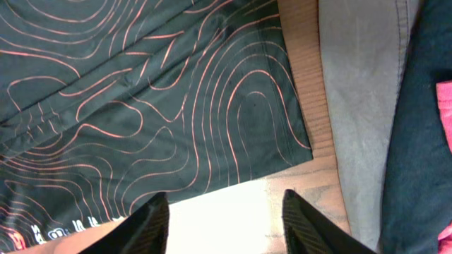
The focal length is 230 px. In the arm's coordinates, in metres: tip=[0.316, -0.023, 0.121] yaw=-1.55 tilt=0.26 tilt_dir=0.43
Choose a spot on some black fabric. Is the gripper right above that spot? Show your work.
Black fabric: at (417, 215)
Where the gripper would land: (239, 136)
Error right in the picture ≈ 0.139 m
Error up in the picture ≈ -0.047 m
Picture right, in the arm's axes = (cos(yaw), sin(yaw)) = (cos(-1.55), sin(-1.55)) = (0.021, -1.000)
Picture up, in the arm's axes = (-sin(yaw), cos(yaw)) = (1.000, 0.021)
Move = error right × picture right + error up × picture up = 0.139 × (0.021, -1.000) + (-0.047) × (1.000, 0.021) = (-0.044, -0.140) m
Goal = tip + move = (0.316, -0.023) + (-0.044, -0.140) = (0.272, -0.163) m
Length of the move = √((-0.044)² + (-0.140)²) = 0.147 m
Lined up (within 0.02 m)? 0.147 ≥ 0.02, so no
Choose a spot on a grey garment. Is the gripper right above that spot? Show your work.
Grey garment: at (364, 25)
Where the gripper would land: (239, 136)
Error right in the picture ≈ 0.100 m
Error up in the picture ≈ 0.098 m
Picture right, in the arm's axes = (cos(yaw), sin(yaw)) = (cos(-1.55), sin(-1.55)) = (0.021, -1.000)
Picture up, in the arm's axes = (-sin(yaw), cos(yaw)) = (1.000, 0.021)
Move = error right × picture right + error up × picture up = 0.100 × (0.021, -1.000) + 0.098 × (1.000, 0.021) = (0.100, -0.098) m
Goal = tip + move = (0.316, -0.023) + (0.100, -0.098) = (0.416, -0.121) m
Length of the move = √(0.100² + (-0.098)²) = 0.140 m
Lined up (within 0.02 m)? 0.140 ≥ 0.02, so no
